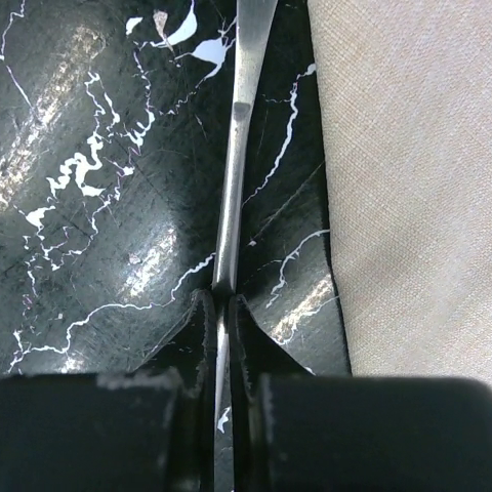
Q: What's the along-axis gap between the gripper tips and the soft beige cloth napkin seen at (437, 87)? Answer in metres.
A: 0.029 metres
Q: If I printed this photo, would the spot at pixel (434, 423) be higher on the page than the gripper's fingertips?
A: no
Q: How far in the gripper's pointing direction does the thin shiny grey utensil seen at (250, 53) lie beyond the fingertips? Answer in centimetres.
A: 4.0 centimetres
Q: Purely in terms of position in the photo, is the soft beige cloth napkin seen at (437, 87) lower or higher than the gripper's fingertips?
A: higher
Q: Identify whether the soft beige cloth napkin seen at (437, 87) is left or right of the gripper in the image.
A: right
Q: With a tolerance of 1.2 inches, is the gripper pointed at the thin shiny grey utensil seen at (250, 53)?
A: no
